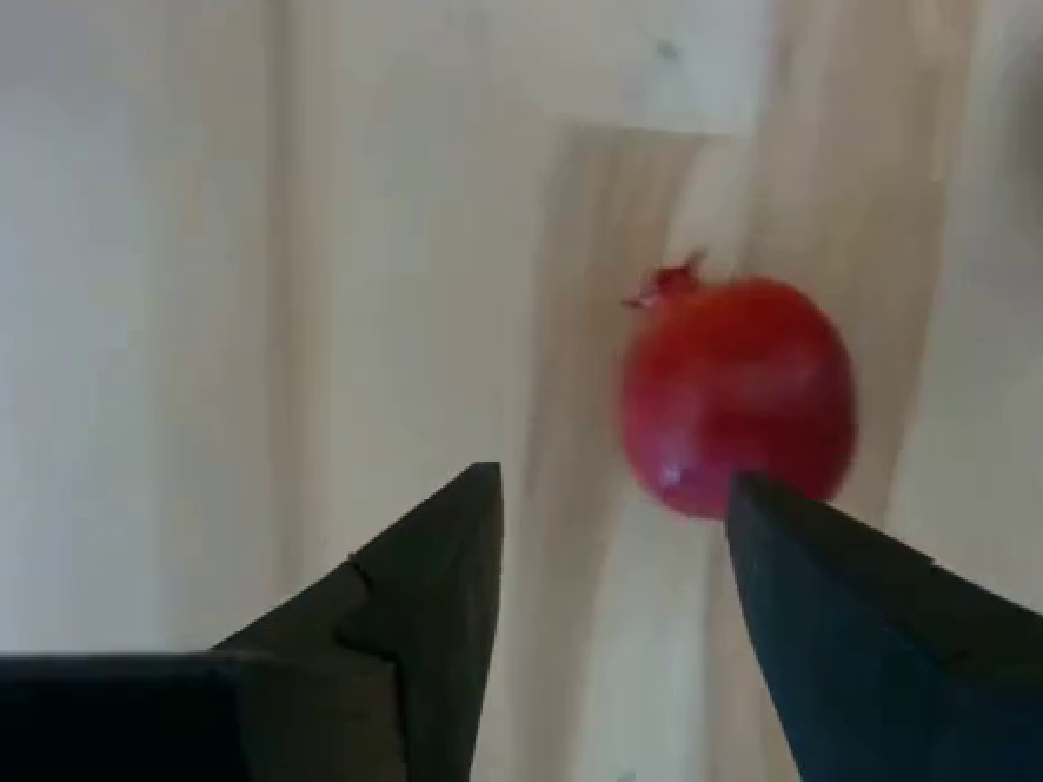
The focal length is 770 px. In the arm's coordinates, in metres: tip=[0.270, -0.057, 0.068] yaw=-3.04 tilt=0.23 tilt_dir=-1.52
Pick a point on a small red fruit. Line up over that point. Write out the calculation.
Small red fruit: at (738, 382)
Where the gripper would land: (591, 417)
Error right in the image ≈ 0.023 m
Error up in the image ≈ 0.014 m
Image right, in the arm's axes = (cos(yaw), sin(yaw)) = (cos(-3.04), sin(-3.04)) = (-0.995, -0.101)
Image up, in the arm's axes = (-sin(yaw), cos(yaw)) = (0.101, -0.995)
Move = error right * image right + error up * image up = 0.023 * (-0.995, -0.101) + 0.014 * (0.101, -0.995) = (-0.021, -0.016) m
Target = tip + move = (0.270, -0.057) + (-0.021, -0.016) = (0.249, -0.073) m
Length of the move = sqrt((-0.021)^2 + (-0.016)^2) = 0.026 m
Lined up already (within 0.02 m)? 0.026 >= 0.02, so no
